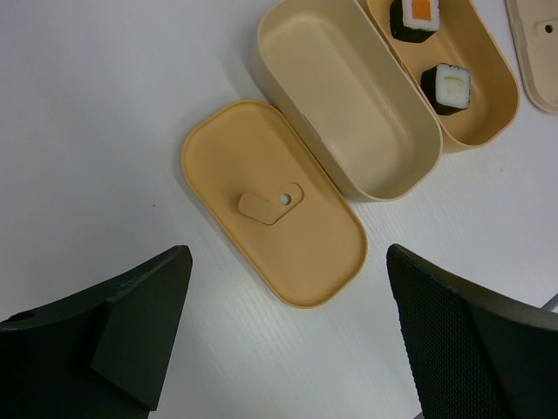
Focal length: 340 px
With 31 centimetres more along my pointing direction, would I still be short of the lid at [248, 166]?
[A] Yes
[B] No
[B]

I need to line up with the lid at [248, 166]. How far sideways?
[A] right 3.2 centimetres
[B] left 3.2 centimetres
[B]

